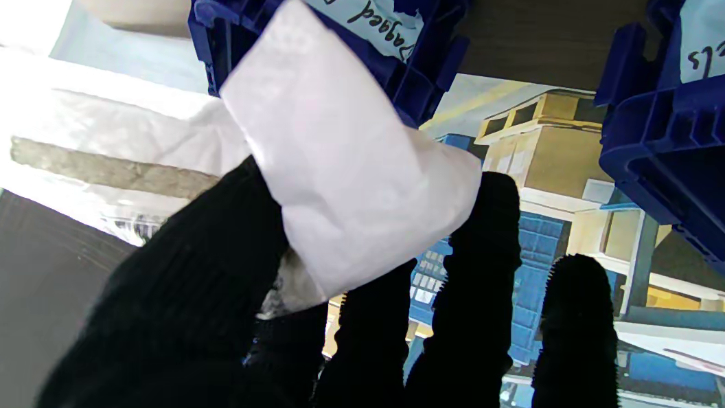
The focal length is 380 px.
(1) Range to point (649, 16)? (in metres) Just the number.
Solution: 0.256
(2) Range to point (81, 259)? (in metres) Just the number.
Solution: 0.645
(3) Range to point (548, 219)? (in metres) Just the number.
Solution: 0.417
(4) Range to point (386, 233)? (in metres) Just the number.
Solution: 0.086
(5) Range to point (275, 235)? (in metres) Just the number.
Solution: 0.081
(6) Range to point (298, 225)? (in metres) Just the number.
Solution: 0.084
